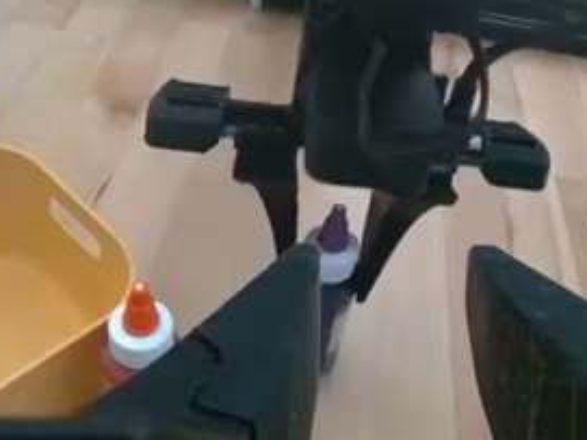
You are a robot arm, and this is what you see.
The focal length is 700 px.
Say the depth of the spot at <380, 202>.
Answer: Around 0.339 m.
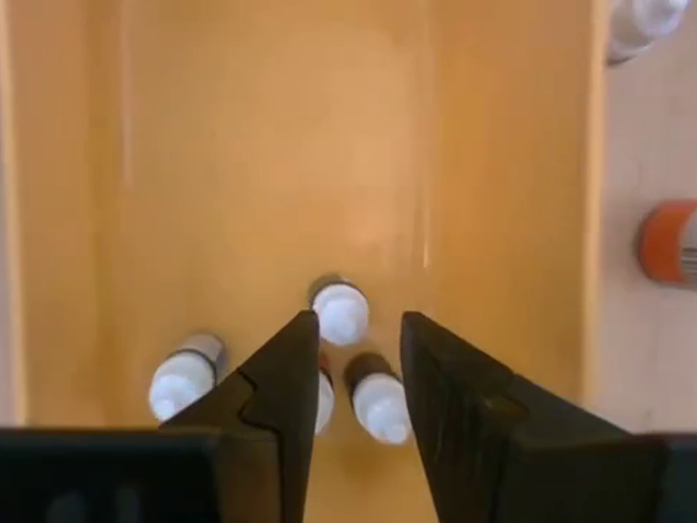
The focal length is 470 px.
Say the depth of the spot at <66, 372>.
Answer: Around 0.139 m.
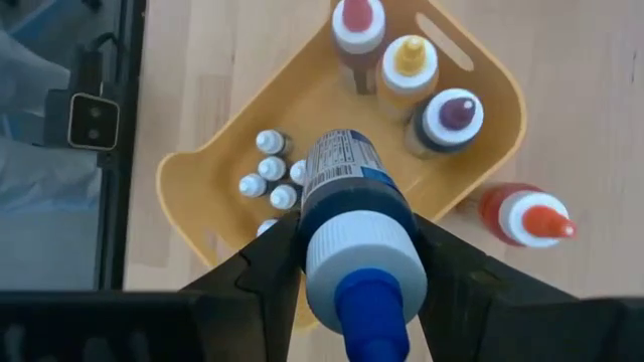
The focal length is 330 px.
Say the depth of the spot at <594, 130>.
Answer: Around 0.229 m.
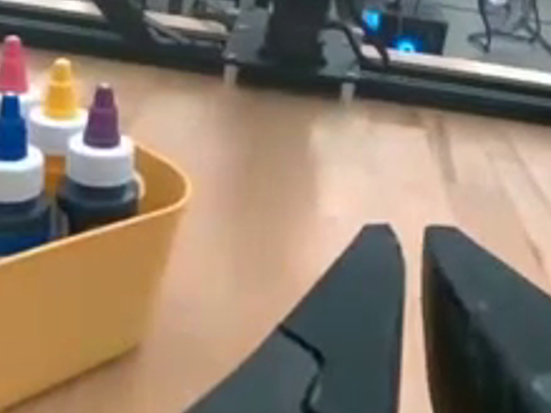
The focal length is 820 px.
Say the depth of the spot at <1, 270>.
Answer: Around 0.288 m.
